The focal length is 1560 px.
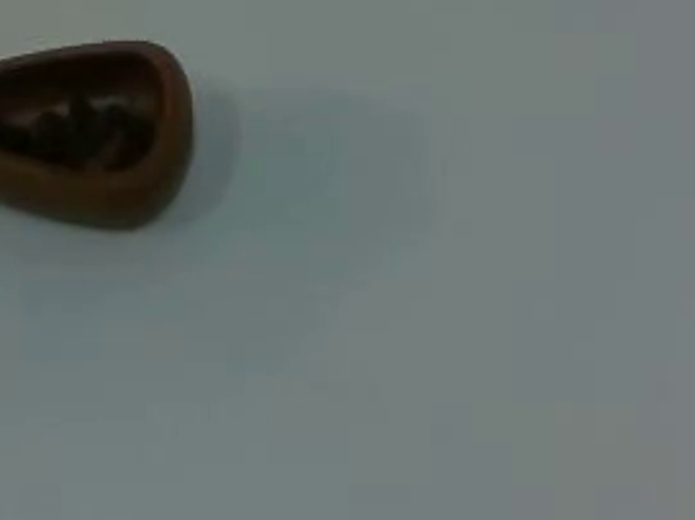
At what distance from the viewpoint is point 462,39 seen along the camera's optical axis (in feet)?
1.934

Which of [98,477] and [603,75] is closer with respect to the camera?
[98,477]

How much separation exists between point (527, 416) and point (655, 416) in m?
0.038

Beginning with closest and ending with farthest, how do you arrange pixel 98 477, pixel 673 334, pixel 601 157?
pixel 98 477
pixel 673 334
pixel 601 157

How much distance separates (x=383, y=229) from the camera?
527 mm

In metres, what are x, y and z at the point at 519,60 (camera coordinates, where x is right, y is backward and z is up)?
(0.063, -0.582, 0.073)

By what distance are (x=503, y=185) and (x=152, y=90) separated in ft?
0.411

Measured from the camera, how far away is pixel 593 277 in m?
0.513

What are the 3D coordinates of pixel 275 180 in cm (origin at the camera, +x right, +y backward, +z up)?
(-2.5, -54.2, 2.8)

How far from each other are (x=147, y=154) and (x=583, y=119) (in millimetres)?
156

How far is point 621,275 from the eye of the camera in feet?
1.687

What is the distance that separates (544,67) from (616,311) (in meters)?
0.116

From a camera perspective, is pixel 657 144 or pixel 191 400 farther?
pixel 657 144

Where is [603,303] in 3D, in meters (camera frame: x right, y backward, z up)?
(0.081, -0.506, -0.014)

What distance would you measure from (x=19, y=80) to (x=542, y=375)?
0.683 ft

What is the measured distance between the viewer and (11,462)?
46.3 cm

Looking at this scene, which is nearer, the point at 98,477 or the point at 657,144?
the point at 98,477

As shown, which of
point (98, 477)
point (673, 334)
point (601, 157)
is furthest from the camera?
point (601, 157)

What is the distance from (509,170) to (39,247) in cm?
16.3

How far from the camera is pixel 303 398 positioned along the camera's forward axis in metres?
0.481

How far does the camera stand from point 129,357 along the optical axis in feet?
1.608

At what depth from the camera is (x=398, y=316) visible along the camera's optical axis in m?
0.502

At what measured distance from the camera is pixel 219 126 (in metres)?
0.559
